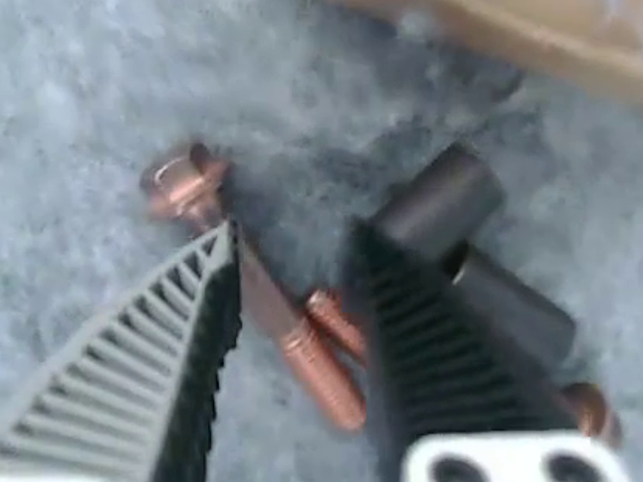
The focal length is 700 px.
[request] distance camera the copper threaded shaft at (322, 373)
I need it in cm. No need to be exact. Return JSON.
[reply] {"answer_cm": 15}
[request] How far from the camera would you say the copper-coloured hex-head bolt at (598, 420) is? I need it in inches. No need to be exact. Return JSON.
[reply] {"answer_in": 6}
